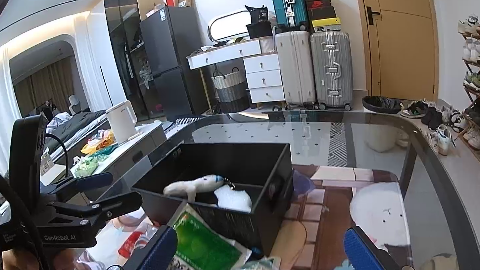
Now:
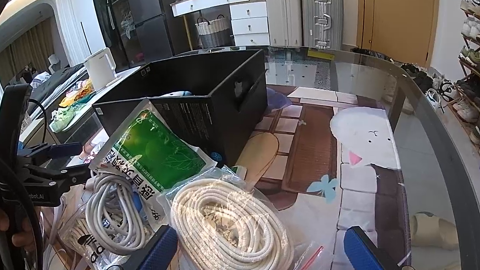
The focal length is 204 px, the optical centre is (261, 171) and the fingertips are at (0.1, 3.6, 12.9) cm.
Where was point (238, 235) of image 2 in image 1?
out of view
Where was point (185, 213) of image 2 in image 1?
out of view
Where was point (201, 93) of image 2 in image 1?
[235, 184]
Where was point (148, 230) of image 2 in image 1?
out of view
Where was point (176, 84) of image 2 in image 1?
[206, 165]
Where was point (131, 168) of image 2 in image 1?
[182, 263]
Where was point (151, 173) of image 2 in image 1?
[199, 266]
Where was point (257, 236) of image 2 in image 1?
out of view
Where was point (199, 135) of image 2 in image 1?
[241, 236]
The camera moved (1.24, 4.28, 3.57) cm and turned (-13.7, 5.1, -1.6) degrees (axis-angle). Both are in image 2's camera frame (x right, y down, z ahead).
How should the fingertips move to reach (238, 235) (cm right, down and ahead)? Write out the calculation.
Same point in image 1: out of view, so can't triangulate
Depth ≈ 11.1 cm
Right of the camera = (x - centre x) · depth / focal length = (238 - 261) · 11.1 / 204 = -1.3 cm
Down from the camera = (y - centre y) · depth / focal length = (235 - 171) · 11.1 / 204 = 3.5 cm
From the fingertips = (right, down, depth) - fingertips = (-1.3, 3.5, 11.1) - (0.1, 3.6, 12.9) = (-1.4, -0.1, -1.8) cm
Between the fingers? yes
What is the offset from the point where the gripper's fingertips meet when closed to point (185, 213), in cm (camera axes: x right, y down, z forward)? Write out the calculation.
Same point in image 1: out of view, so can't triangulate
Depth ≈ 11.4 cm
Right of the camera ≈ -4.5 cm
Down from the camera ≈ 2.5 cm
From the fingertips = (right, down, depth) - fingertips = (-4.5, 2.5, 11.4) - (0.1, 3.6, 12.9) = (-4.6, -1.1, -1.5) cm
Between the fingers? maybe
